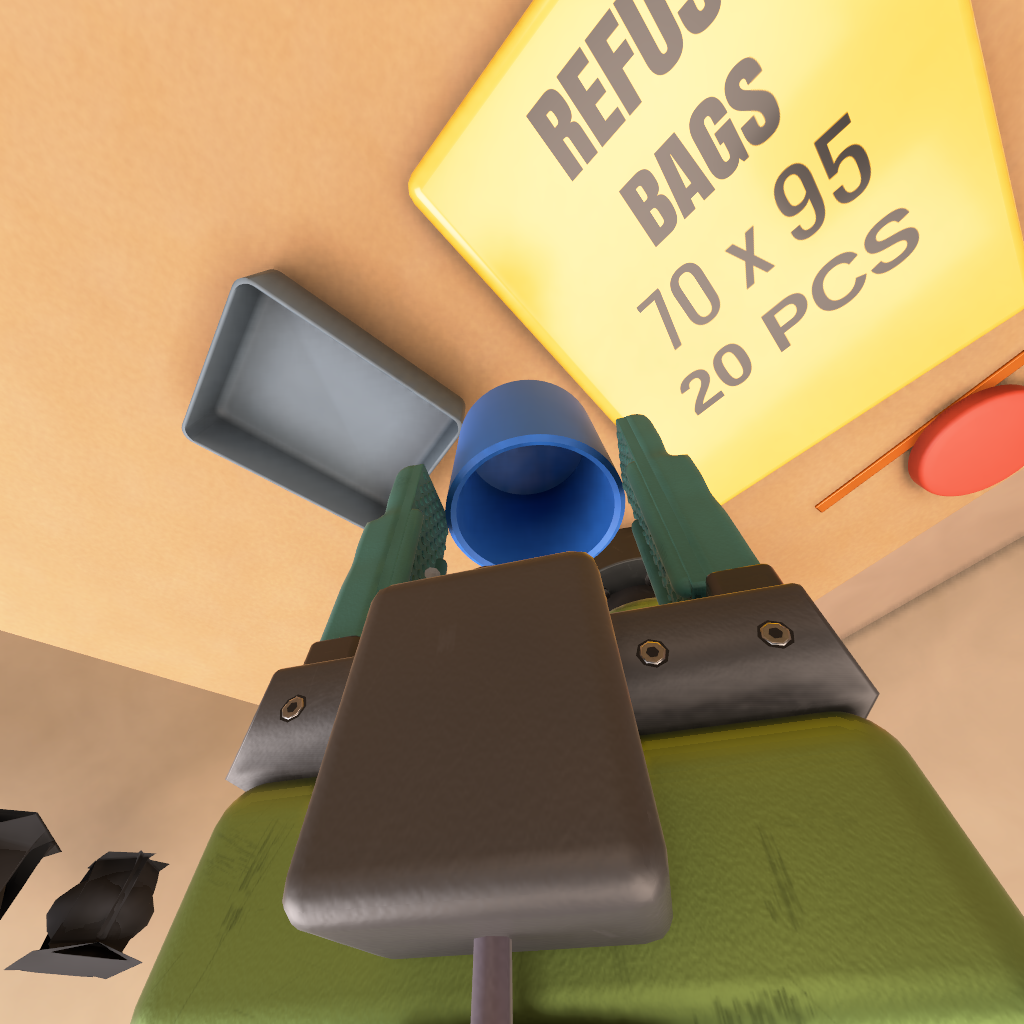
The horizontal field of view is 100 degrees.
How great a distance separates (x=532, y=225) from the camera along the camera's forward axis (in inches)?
10.04

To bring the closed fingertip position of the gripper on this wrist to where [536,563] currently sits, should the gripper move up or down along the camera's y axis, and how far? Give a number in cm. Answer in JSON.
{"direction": "down", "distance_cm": 2.1}

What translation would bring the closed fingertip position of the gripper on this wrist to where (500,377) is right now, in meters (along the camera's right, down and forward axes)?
(-0.014, -0.090, 0.176)

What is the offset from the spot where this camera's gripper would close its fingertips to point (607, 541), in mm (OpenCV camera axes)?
(33, 26, 14)

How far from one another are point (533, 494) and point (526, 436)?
0.082 metres

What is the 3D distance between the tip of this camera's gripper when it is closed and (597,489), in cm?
4.3

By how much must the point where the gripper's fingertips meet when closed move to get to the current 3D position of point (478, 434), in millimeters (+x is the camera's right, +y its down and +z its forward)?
(-17, -15, 2)

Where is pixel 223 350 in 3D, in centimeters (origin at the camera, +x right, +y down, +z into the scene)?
(-19.2, -10.8, 28.7)

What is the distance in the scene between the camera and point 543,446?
0.207 m

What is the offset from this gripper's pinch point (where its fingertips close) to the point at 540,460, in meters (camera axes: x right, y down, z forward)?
(0.009, -0.011, 0.054)

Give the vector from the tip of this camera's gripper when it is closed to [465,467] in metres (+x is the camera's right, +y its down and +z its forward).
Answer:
(-0.021, -0.001, -0.008)

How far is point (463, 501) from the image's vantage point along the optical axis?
18.1cm

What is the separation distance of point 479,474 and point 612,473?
8.2 cm

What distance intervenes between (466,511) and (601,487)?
0.058 m

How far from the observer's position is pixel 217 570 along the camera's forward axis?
1.446 feet

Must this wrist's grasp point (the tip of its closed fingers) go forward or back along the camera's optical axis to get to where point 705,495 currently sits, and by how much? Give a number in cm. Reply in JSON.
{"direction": "back", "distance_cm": 5.3}

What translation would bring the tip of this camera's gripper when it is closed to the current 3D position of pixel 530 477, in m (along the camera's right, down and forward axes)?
(0.004, -0.003, 0.060)

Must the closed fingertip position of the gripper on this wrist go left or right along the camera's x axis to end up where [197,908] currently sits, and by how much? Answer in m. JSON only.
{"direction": "left", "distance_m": 0.044}

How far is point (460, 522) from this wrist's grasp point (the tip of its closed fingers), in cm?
3.4

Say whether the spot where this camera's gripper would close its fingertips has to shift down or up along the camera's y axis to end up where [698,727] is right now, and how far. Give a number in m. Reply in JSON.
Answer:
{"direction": "down", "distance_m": 0.043}
